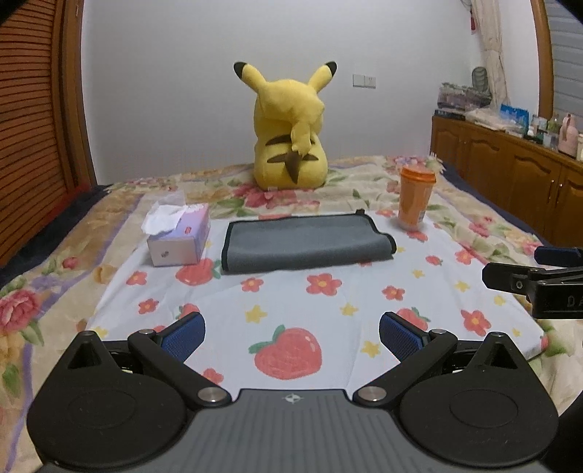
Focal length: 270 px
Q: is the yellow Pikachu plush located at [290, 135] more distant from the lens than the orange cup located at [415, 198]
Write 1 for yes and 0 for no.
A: 1
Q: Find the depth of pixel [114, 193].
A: approx. 75.5 centimetres
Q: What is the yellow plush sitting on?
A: The yellow plush is sitting on the flowery cover at the back.
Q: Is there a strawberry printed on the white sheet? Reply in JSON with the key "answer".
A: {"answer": "yes"}
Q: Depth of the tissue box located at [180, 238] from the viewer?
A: approx. 41.6 centimetres
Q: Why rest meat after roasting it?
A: Resting lets the juices settle so the meat stays moist when cut.
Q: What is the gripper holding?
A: The gripper isn't holding anything.
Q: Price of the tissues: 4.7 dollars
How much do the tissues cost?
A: 4.7 dollars
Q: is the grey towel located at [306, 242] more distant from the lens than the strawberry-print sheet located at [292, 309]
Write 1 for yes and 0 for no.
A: 1
